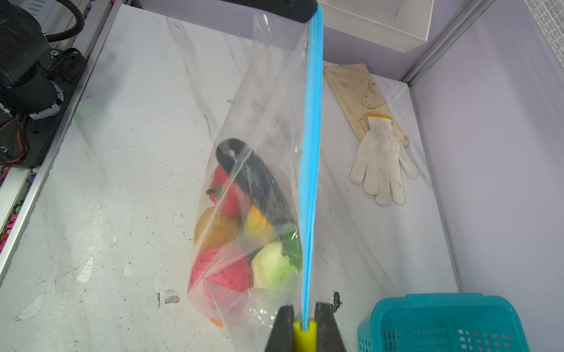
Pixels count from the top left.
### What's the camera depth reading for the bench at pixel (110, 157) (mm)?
approximately 398 millimeters

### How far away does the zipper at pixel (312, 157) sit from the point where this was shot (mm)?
approximately 100 millimeters

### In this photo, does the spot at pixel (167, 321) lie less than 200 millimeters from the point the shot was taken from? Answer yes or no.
no

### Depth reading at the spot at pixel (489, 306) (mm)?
approximately 343 millimeters

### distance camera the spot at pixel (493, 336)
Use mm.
approximately 357 millimeters

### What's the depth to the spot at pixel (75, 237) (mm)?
approximately 347 millimeters

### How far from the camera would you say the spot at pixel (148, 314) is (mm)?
approximately 331 millimeters

